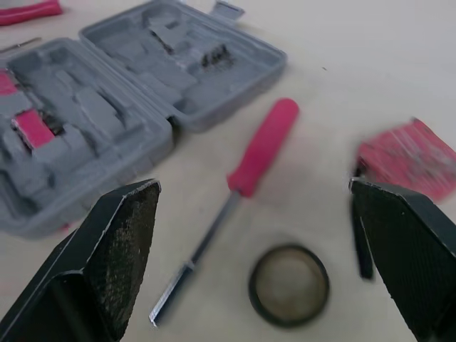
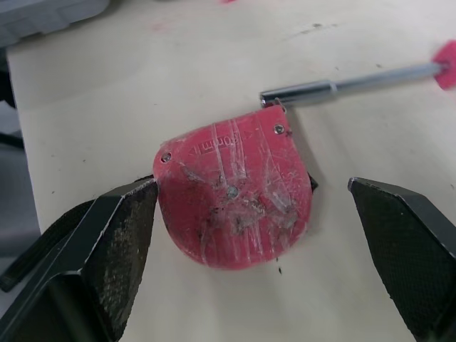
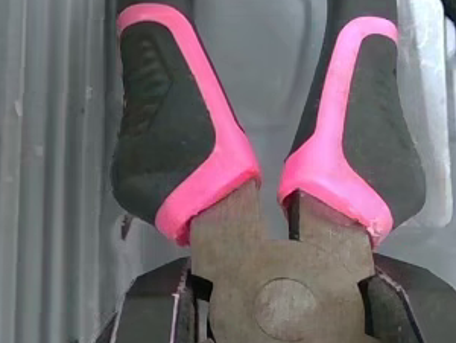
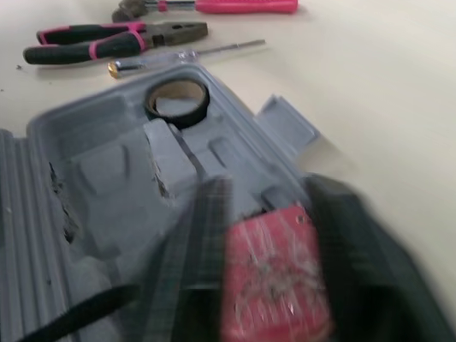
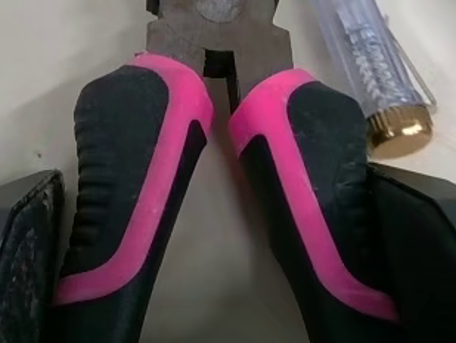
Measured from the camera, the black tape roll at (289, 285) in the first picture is 15.7 cm away.
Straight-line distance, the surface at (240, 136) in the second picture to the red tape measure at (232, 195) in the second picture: 2.4 cm.
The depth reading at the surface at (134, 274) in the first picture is 7.4 cm.
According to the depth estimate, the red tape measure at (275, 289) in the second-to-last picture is 11.9 cm from the camera.
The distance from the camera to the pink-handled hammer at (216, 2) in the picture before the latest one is 32.8 cm.
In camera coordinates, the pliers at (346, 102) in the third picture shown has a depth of 9.3 cm.
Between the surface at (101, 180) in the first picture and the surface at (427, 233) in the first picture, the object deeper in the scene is the surface at (101, 180) in the first picture.
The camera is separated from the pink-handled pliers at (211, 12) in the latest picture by 10.1 cm.
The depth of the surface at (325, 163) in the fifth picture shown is 8.6 cm.
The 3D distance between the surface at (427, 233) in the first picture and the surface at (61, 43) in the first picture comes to 34.2 cm.
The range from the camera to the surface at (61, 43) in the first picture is 28.5 cm.
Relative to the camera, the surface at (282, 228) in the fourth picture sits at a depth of 13.5 cm.
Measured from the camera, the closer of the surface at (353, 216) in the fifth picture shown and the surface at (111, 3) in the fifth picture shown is the surface at (353, 216) in the fifth picture shown.
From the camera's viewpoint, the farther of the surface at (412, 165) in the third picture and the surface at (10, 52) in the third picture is the surface at (10, 52) in the third picture.
